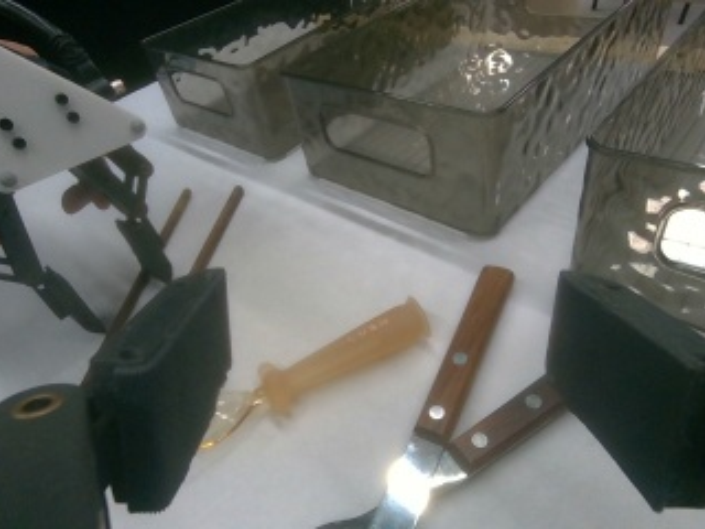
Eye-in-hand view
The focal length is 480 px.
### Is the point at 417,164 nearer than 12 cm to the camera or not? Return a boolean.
False

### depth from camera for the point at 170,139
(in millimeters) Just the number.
432

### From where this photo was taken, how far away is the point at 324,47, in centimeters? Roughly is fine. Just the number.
32

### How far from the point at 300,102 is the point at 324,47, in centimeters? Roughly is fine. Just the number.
5

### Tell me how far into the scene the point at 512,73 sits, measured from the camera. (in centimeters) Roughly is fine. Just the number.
42

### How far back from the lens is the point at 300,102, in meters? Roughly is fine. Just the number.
0.30

